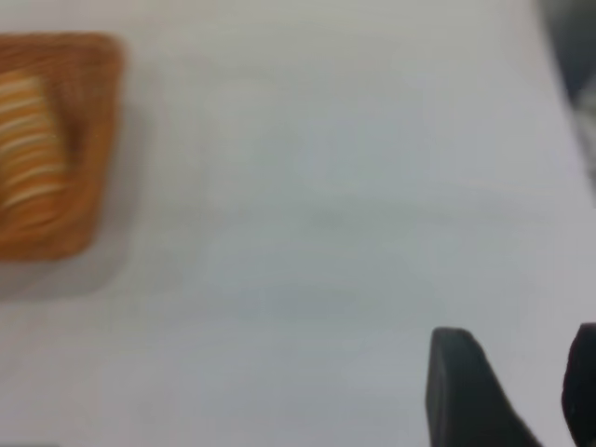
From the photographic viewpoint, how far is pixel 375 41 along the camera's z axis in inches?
24.04

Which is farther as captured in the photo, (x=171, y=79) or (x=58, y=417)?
(x=171, y=79)

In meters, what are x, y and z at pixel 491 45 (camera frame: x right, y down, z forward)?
(0.210, -0.195, 0.608)

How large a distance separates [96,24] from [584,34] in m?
0.572

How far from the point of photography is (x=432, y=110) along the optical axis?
1.842 ft

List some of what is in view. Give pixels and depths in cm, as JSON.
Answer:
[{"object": "basket", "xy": [98, 140], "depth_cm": 43.2}, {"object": "bread", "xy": [33, 150], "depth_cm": 45.6}]

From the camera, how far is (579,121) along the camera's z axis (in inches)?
26.28

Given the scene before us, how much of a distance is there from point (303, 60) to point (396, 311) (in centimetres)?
28.9

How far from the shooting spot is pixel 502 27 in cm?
62.2

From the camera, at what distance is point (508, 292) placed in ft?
1.520

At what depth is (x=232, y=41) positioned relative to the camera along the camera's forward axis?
2.000 feet

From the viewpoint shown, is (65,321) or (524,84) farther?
(524,84)

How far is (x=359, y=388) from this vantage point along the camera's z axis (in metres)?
0.423

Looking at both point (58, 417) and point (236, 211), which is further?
point (236, 211)

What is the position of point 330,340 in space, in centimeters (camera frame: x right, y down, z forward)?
(2.9, 8.8, 44.2)

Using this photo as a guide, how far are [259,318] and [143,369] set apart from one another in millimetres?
94

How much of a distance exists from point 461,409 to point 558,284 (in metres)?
0.421

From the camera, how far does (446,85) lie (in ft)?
1.900
